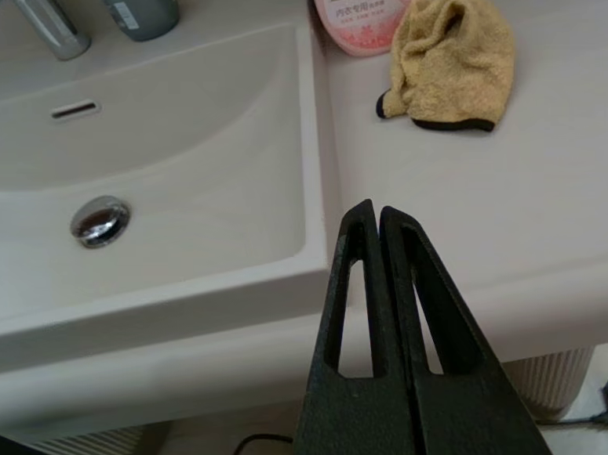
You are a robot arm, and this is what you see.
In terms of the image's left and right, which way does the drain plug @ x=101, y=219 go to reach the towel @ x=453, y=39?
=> right
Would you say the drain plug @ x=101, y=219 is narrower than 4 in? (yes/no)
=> yes
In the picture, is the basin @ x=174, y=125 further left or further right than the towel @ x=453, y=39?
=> left
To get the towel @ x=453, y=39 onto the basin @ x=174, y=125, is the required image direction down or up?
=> down
